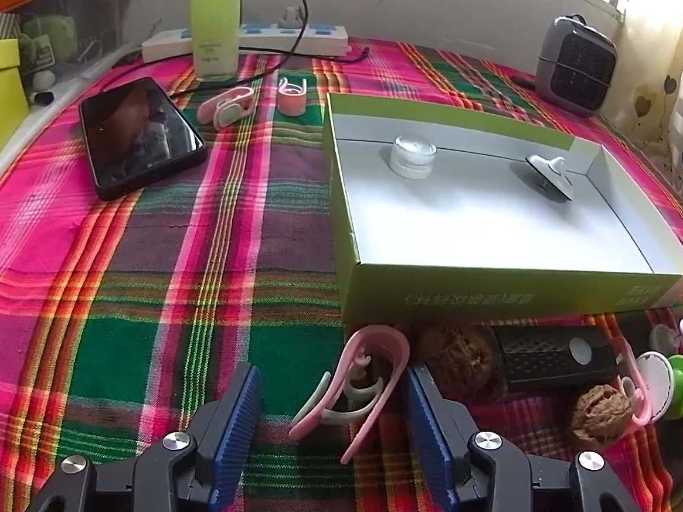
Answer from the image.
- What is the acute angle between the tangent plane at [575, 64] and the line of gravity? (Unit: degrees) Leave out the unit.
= 6
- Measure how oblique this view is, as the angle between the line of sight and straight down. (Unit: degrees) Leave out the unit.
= 43
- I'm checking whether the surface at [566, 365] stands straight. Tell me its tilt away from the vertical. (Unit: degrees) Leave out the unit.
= 82
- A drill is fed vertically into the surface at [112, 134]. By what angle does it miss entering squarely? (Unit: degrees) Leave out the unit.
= 3
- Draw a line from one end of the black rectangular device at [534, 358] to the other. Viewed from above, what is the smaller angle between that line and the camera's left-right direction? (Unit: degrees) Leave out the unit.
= 1
